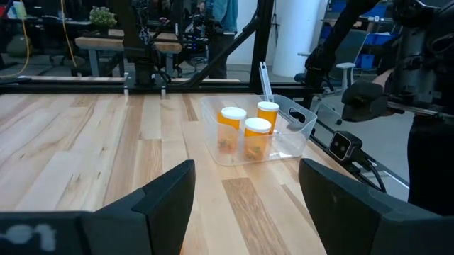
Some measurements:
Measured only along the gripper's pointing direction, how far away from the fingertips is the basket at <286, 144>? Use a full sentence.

The forward offset of the basket at <286, 144> from the gripper's fingertips along the gripper's axis is 28.7 centimeters.

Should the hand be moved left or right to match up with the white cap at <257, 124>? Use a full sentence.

With respect to the fingers, the white cap at <257, 124> is located on the right.

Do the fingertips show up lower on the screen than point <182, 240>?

No.

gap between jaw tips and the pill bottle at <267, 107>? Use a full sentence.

The separation between the fingertips and the pill bottle at <267, 107> measures 33.2 centimeters.

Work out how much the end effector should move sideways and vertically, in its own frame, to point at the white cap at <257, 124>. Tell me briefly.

You'd move 3.9 centimeters right and 7.2 centimeters down.

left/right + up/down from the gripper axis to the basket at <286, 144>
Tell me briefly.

Move 9.3 centimeters right and 11.3 centimeters down.

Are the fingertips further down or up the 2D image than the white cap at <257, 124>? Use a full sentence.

In the 2D image, the fingertips appear further down.

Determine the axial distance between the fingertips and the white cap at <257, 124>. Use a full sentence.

Measured along the approach axis, the fingertips are short of the white cap at <257, 124> by 28.1 centimeters.

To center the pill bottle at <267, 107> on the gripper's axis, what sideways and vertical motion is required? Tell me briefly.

You'd move 6.0 centimeters right and 5.2 centimeters down.

